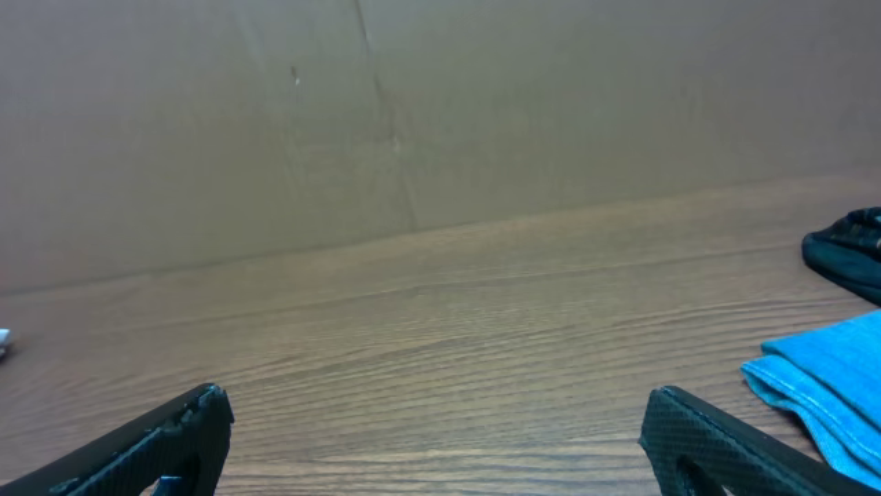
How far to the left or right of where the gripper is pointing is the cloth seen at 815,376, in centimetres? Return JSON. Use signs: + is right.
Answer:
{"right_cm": 22.9}
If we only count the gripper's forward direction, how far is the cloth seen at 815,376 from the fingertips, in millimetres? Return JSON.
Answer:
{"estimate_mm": 141}
